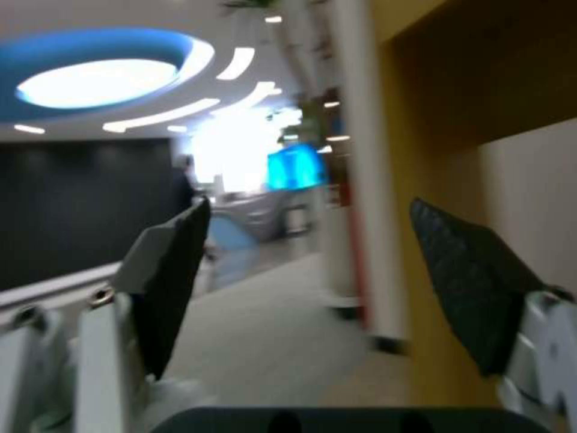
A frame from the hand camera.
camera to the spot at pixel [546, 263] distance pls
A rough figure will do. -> The spot at pixel [546, 263] appears at a camera distance of 34 inches.
